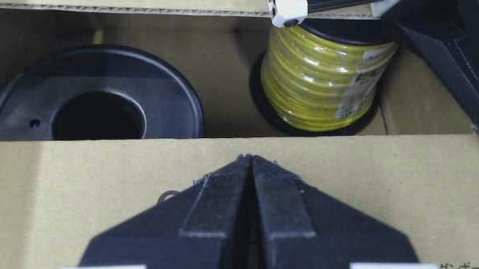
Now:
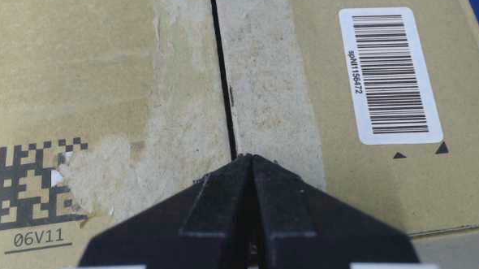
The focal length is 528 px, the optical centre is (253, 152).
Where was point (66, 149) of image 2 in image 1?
out of view
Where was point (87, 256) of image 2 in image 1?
on the gripper
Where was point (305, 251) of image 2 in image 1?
on the gripper
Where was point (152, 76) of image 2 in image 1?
hidden
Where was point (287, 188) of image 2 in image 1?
on the gripper
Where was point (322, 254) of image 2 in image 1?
on the gripper
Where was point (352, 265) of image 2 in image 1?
on the gripper
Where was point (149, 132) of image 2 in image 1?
out of view
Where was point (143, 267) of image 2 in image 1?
on the gripper
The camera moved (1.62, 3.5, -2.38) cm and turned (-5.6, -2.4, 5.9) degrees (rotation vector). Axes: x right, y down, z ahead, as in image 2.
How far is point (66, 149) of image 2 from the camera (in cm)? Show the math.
In image 1: out of view, so can't triangulate
Depth by eye ≈ 17.1 cm
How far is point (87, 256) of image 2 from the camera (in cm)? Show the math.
In image 1: it moves with the camera, so can't triangulate
Depth by eye ≈ 9.0 cm
